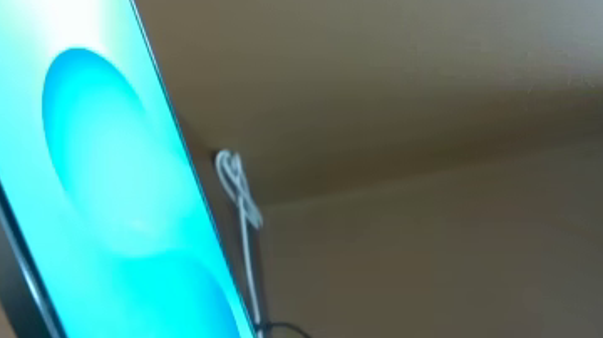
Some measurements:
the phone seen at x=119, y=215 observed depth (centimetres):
10.1
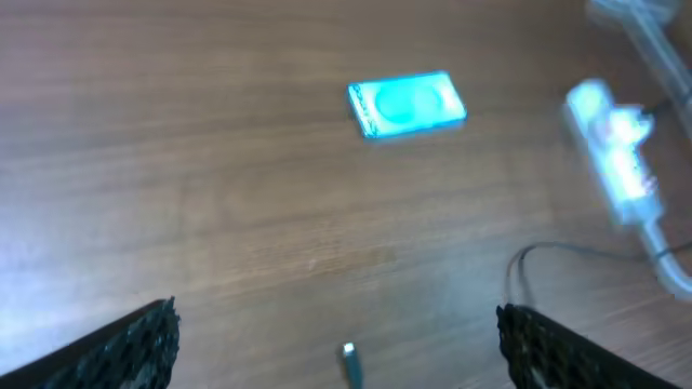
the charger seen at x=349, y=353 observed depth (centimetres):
29.8
